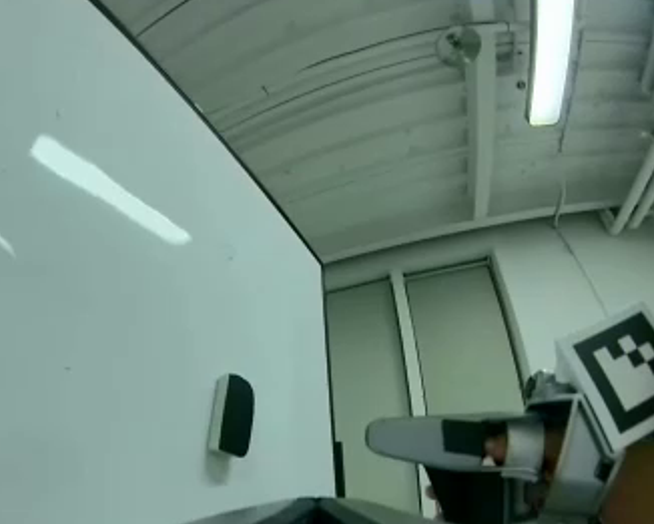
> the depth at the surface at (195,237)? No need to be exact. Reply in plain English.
About 423 mm from the camera.
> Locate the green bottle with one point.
The camera can't see the green bottle from here.
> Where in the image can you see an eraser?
(233,416)
